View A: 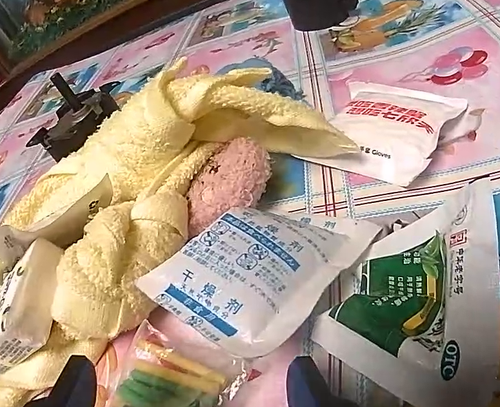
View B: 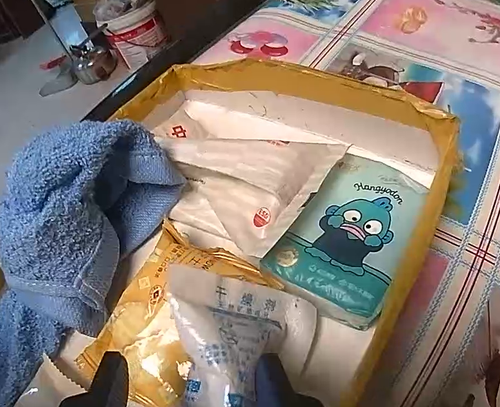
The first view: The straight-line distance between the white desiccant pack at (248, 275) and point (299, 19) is 11.9 inches.
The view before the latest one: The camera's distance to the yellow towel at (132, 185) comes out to 7.7 inches.
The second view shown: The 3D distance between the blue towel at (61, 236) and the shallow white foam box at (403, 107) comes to 6.7 inches.
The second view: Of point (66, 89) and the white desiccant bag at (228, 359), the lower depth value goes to the white desiccant bag at (228, 359).
